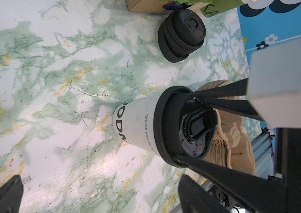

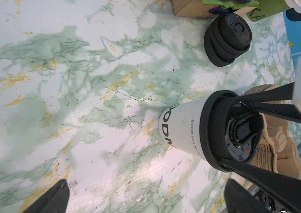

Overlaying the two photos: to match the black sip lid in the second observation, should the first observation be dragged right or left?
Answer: Right
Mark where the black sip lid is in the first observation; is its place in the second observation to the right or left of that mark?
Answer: Right
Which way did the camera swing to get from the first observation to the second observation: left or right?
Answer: Left
